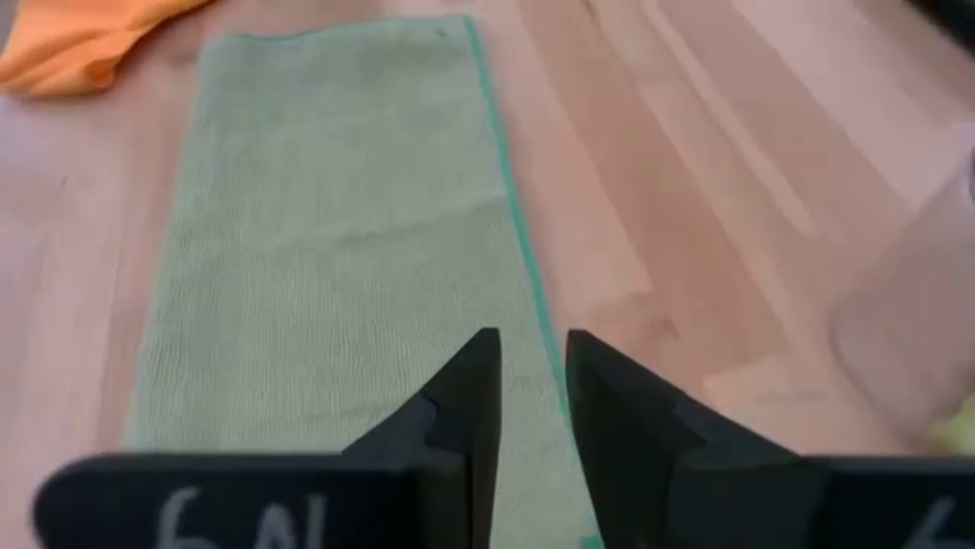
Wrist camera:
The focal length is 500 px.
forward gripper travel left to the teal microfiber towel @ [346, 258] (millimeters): 162
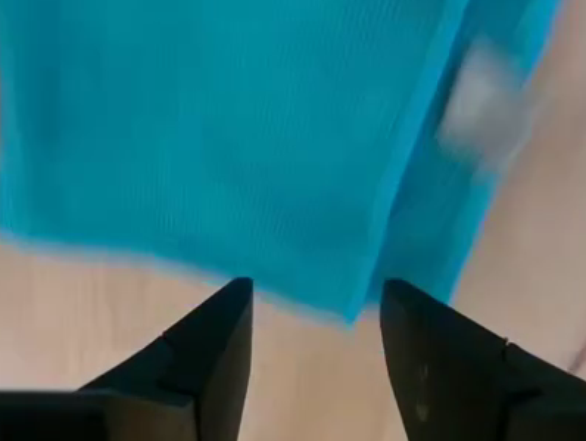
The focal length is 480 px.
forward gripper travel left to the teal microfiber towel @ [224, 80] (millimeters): 42
